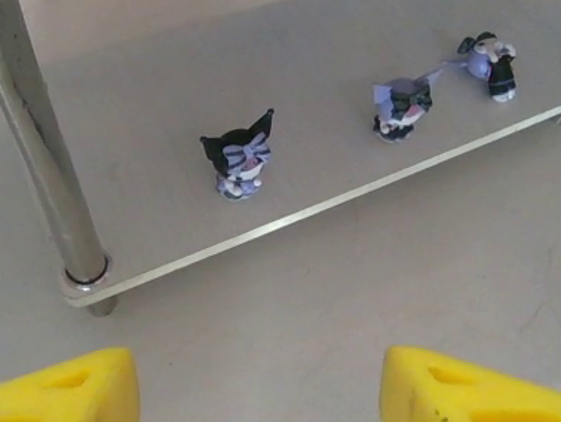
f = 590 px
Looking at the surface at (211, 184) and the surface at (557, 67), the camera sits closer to the surface at (211, 184).
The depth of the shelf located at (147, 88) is 17.8 inches.
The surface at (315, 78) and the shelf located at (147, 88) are 5.4 inches apart.
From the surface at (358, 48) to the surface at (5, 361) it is 14.5 inches.
